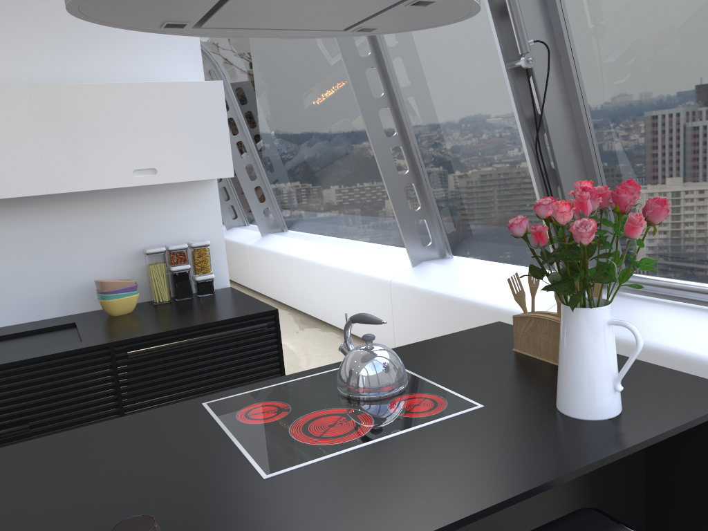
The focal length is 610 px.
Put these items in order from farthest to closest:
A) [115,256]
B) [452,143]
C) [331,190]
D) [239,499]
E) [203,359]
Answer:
[331,190] > [452,143] > [115,256] > [203,359] > [239,499]

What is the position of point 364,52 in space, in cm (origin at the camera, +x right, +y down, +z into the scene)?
(8, -159, 458)

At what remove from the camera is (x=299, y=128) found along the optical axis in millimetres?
6173

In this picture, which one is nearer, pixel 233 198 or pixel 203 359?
pixel 203 359

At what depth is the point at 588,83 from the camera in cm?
303

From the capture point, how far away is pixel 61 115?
294cm

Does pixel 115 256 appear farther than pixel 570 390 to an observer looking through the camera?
Yes

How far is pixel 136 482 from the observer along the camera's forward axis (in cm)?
143

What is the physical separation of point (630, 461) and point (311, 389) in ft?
3.35

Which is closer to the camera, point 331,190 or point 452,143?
point 452,143

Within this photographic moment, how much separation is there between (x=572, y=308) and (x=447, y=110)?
9.24 ft

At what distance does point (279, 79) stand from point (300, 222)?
1.82 m

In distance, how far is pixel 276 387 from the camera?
1.96m

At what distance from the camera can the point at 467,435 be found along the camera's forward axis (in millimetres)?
1522

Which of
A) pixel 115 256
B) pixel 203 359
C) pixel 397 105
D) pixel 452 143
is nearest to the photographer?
pixel 203 359

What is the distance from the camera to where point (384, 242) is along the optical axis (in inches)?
224

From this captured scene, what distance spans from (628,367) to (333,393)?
0.83 meters

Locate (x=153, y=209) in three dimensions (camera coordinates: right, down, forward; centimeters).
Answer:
(-115, -32, 352)

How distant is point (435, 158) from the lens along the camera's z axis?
4399 mm

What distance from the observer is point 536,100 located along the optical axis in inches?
132

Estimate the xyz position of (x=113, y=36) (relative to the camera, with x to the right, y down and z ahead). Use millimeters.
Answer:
(-1303, -1239, 3326)

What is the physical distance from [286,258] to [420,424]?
5059 mm

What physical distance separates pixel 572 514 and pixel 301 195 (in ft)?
19.1
